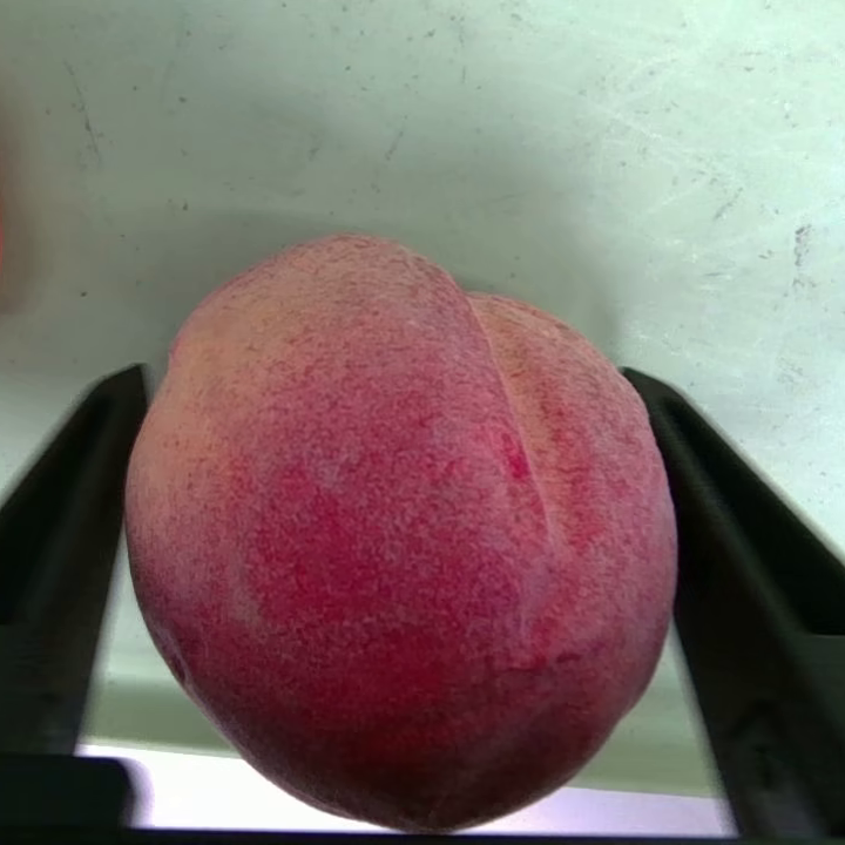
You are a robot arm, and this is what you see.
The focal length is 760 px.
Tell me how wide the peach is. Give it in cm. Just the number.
5.8
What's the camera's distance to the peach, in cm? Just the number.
6.4
